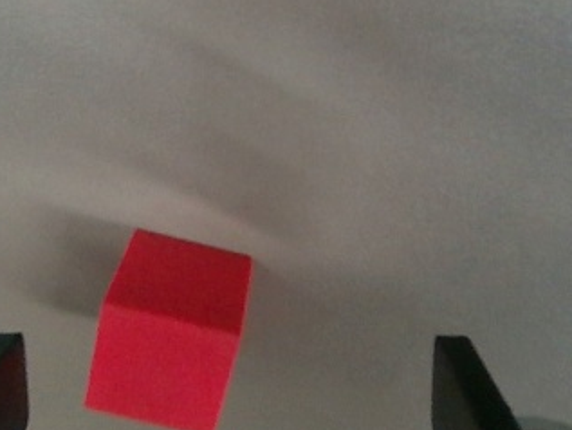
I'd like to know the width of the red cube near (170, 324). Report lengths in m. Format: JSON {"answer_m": 0.032}
